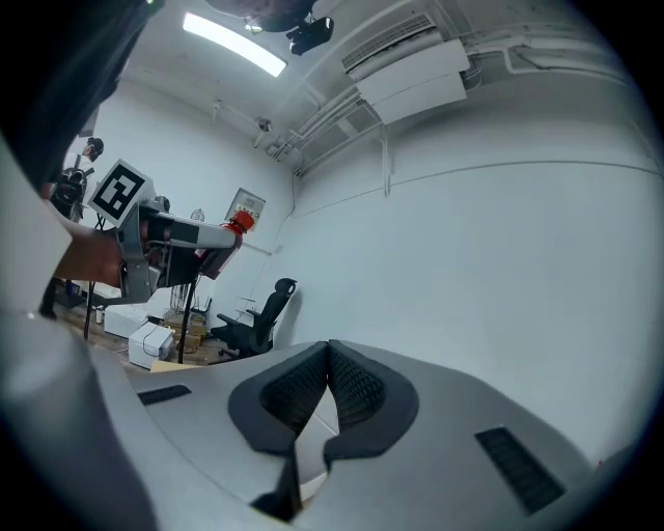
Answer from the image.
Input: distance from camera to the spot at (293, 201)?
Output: 2508 millimetres.
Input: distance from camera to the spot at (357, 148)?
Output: 1741 millimetres.
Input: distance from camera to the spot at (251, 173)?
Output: 2020 millimetres.
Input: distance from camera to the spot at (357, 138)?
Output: 1658 millimetres.
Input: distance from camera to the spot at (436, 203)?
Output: 907 millimetres.
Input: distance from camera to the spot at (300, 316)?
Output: 1514 millimetres.
